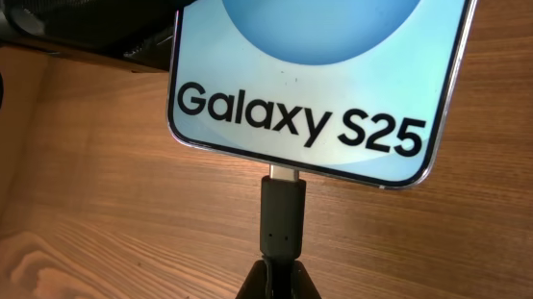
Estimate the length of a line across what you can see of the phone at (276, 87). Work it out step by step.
Real size ≈ 7.1 cm
Opposite edges: (169, 87), (452, 87)
Size in the image = 452 - 169 = 283 px
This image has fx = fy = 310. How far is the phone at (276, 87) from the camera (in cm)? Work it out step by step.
Depth = focal length × real size / size in the image = 310 × 7.1 / 283 = 7.8 cm
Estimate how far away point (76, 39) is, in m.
0.08
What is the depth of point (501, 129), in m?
0.27
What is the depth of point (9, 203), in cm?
67.7
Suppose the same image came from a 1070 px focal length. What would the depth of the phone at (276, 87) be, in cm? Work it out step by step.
Depth = focal length × real size / size in the image = 1070 × 7.1 / 283 = 26.8 cm
